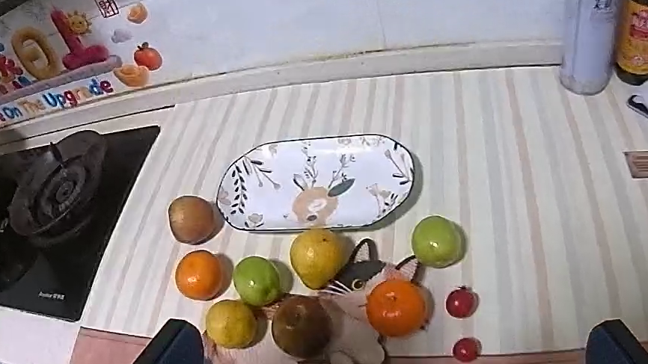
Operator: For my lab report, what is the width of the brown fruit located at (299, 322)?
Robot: about 6.4 cm
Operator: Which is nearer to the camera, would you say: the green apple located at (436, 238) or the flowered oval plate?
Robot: the green apple
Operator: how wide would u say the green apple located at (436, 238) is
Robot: about 5.9 cm
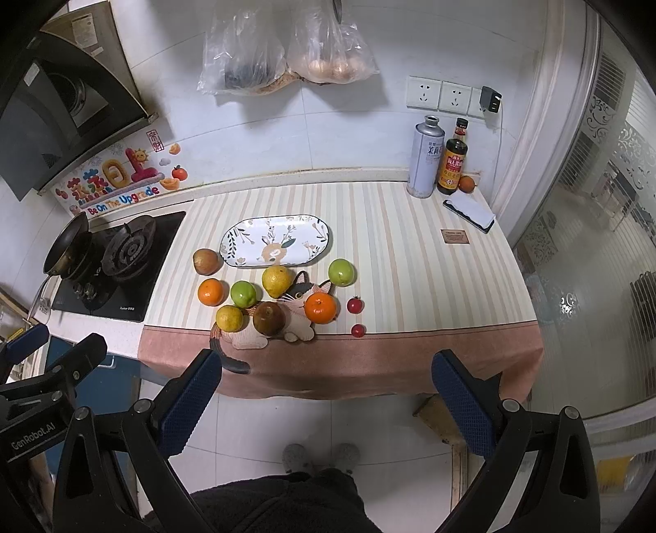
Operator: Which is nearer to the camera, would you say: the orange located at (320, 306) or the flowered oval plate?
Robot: the orange
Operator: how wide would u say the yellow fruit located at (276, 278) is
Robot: about 6.1 cm
